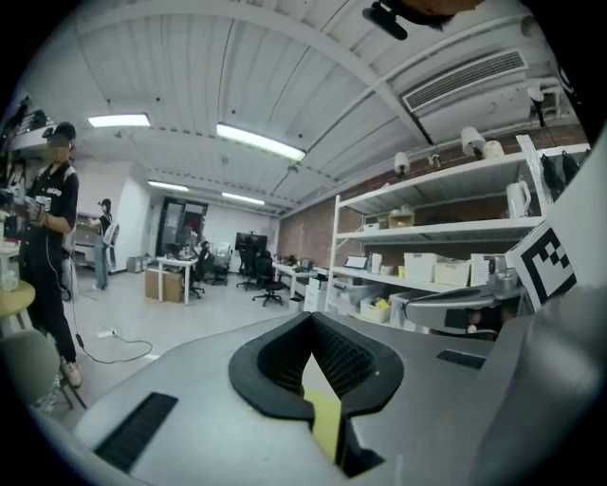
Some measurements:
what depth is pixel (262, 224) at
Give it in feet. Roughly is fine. 17 ft
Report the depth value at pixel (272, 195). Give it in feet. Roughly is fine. 14 ft
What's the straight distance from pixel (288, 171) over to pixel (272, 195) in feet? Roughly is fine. 7 ft
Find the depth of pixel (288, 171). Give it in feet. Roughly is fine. 7 ft
